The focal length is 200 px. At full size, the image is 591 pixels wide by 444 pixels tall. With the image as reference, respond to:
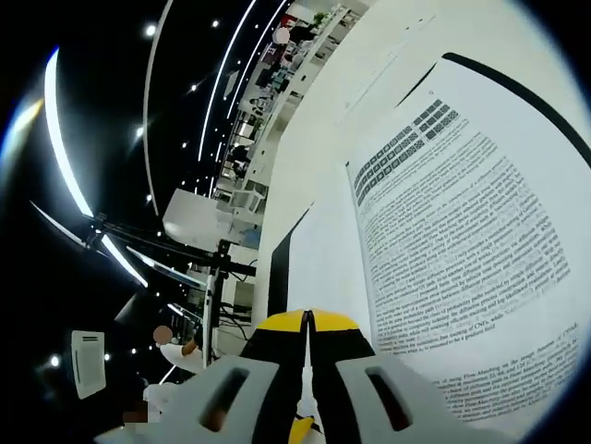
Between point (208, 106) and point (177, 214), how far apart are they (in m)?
2.863

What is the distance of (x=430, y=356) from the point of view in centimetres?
7.3

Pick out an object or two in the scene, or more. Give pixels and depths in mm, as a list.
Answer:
- printed page [462,223]: 84 mm

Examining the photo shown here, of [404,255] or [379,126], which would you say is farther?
[379,126]

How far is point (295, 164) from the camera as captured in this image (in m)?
0.498

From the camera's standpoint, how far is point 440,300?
0.275 ft

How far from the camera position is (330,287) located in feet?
0.645

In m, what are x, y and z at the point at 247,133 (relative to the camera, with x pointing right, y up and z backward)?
(-1.661, 2.721, -5.123)

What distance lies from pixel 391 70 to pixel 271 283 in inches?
17.55

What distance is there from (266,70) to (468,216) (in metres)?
6.012

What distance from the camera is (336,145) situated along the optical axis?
296 millimetres

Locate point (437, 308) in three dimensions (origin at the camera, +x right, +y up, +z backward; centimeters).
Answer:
(7.6, -4.7, -8.4)

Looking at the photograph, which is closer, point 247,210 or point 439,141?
point 439,141

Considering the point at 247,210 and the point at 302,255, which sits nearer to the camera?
the point at 302,255

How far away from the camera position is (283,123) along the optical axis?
2808 mm

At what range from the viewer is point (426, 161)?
0.119 m

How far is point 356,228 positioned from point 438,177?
0.090 meters

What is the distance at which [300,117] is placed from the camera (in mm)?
646
